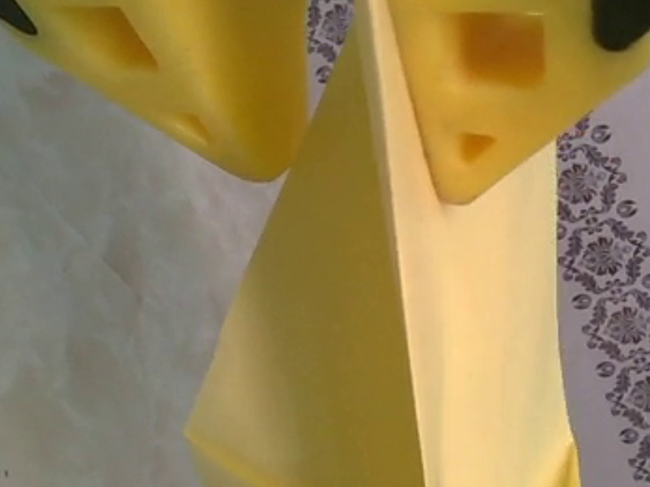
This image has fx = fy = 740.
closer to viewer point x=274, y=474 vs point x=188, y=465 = Point x=274, y=474
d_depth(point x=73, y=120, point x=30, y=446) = 80 mm
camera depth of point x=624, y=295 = 524 mm
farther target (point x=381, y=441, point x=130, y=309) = Point x=130, y=309
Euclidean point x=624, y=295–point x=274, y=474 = 468 mm
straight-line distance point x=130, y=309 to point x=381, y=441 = 313 mm
